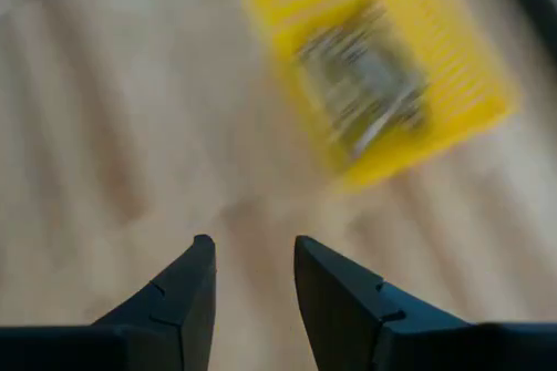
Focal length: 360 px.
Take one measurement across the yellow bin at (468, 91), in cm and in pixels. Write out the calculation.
Physical size ≈ 15.2 cm
Edges: (294, 97), (467, 12)
Size in pixels = √((467 - 294)² + (97 - 12)²) = 193 px
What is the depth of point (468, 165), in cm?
26.5
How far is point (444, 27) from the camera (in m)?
0.222
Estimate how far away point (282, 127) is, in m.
0.283
